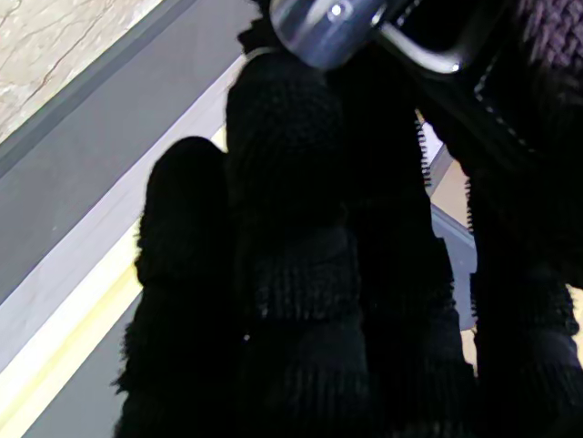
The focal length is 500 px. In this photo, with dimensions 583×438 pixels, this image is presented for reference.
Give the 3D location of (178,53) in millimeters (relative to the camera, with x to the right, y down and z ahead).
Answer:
(-97, -149, 464)

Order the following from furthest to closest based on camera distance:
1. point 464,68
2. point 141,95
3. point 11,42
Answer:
1. point 141,95
2. point 11,42
3. point 464,68

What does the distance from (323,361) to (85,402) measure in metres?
0.35

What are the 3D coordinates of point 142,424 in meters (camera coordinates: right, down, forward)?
(-0.023, 0.033, 0.091)

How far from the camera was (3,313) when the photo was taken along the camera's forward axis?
1.308 feet

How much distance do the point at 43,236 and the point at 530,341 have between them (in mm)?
388

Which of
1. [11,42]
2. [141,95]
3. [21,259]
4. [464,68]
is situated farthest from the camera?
[141,95]

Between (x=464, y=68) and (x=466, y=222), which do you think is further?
(x=466, y=222)

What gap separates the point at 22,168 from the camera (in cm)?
42.8

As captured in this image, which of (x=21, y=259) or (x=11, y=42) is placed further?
(x=21, y=259)

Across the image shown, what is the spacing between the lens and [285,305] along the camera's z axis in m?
0.08

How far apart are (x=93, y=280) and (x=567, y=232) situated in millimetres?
381

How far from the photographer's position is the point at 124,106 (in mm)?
446

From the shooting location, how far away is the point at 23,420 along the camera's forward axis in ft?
1.25

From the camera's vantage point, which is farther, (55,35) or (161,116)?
(161,116)

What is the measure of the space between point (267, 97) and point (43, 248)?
373 millimetres

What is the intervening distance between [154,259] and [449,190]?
15.35 inches

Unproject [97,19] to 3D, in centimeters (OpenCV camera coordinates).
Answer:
(-14.4, -15.4, 40.7)

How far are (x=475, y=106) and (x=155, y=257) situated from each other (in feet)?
0.21

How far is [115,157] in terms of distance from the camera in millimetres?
433

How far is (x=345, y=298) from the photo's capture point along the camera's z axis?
0.08m

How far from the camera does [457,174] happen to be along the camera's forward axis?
0.45 meters

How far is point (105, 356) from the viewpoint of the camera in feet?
1.29
